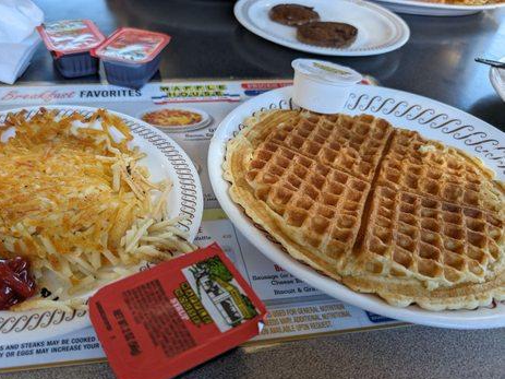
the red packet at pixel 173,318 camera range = 24.8 centimeters
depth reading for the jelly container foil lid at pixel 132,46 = 44.2 centimeters
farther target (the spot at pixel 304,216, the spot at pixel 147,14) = the spot at pixel 147,14
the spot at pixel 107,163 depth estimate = 33.5 centimeters
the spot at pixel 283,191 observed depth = 34.3 centimeters
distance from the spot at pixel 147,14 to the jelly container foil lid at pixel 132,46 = 15.9 centimeters
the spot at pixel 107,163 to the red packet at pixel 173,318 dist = 13.0 centimeters
